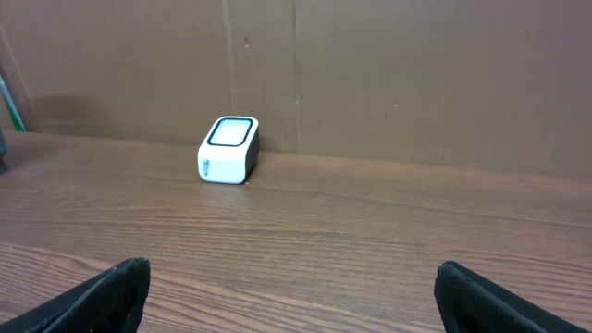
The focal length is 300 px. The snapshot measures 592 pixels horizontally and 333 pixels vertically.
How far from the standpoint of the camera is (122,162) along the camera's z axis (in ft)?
2.073

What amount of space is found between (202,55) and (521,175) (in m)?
0.660

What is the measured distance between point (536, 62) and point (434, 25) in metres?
0.172

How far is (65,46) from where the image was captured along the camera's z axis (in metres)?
0.708

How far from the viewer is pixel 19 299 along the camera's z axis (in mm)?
315

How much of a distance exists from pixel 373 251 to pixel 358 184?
17.0cm

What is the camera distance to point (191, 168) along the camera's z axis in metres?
0.596

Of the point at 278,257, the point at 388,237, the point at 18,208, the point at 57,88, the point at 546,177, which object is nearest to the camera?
the point at 278,257

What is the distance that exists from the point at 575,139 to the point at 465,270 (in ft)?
1.999

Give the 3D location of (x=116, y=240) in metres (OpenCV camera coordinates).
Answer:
(-0.237, 0.101, 0.398)

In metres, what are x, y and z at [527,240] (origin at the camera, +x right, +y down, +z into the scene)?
(0.302, 0.096, 0.382)

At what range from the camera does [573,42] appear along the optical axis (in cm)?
45.4

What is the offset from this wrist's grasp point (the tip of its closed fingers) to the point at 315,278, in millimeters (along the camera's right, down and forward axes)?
(25, 91, 237)

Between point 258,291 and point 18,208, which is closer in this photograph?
point 258,291

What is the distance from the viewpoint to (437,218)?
16.83 inches

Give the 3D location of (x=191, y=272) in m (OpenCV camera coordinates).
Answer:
(-0.118, 0.124, 0.345)

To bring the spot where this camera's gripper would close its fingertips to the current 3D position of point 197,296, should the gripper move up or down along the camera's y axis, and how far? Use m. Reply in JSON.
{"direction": "down", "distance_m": 0.103}

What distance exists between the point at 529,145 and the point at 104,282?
2.146ft

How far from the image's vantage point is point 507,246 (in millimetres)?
372

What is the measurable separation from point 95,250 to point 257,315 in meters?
0.241

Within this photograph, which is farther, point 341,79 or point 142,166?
point 142,166

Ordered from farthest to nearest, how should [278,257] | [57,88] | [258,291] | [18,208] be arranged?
[57,88] → [18,208] → [278,257] → [258,291]

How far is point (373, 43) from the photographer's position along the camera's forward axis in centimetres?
52.8

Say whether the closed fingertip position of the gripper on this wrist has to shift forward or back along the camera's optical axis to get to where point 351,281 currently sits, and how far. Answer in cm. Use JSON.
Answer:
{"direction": "forward", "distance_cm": 23.3}

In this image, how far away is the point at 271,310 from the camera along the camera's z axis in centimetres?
29.7

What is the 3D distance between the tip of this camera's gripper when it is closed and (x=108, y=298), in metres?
0.051

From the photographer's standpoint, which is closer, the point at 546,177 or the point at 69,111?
the point at 546,177
